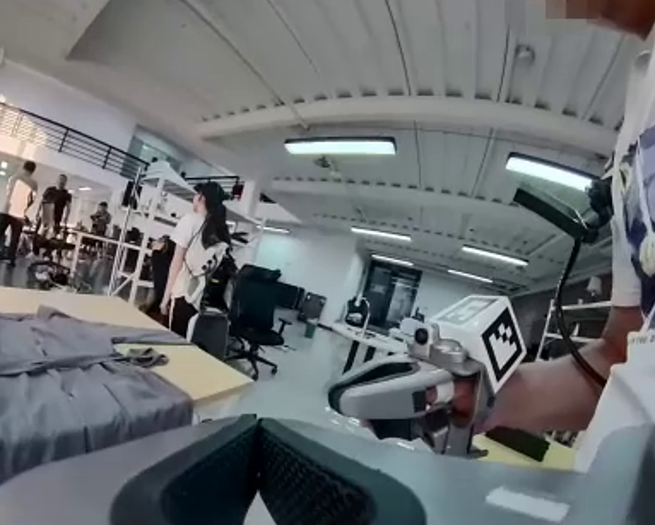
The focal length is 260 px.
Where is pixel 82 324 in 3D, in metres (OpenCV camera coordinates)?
(-0.795, 0.190, 0.588)

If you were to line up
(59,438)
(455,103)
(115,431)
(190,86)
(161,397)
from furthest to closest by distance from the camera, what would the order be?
(190,86) > (455,103) > (161,397) > (115,431) > (59,438)

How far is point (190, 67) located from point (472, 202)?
3857mm

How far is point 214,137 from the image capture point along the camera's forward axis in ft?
10.854

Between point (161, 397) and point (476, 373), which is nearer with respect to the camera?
point (476, 373)

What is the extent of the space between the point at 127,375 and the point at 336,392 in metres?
0.517

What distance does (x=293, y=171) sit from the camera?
429.9 centimetres

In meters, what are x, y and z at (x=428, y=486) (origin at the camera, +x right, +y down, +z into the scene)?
(0.031, 0.057, 0.055)

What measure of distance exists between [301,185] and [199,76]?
258.4cm

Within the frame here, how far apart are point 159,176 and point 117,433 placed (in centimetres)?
272.9

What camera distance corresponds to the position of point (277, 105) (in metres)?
2.633

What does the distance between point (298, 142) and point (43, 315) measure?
2.685 m

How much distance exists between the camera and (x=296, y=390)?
2524 mm

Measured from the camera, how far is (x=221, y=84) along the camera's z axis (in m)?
2.334

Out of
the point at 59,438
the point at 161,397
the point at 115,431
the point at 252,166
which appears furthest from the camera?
the point at 252,166

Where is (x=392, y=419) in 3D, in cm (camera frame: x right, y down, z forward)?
(7.2, 15.3, 23.7)

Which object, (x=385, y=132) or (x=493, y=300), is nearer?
(x=493, y=300)

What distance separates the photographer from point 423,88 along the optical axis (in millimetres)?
2024

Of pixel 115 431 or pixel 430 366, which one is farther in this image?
pixel 115 431

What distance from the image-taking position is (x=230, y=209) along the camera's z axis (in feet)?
10.947

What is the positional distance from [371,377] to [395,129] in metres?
2.928

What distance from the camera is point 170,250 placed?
2.088 m

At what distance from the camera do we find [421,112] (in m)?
2.095
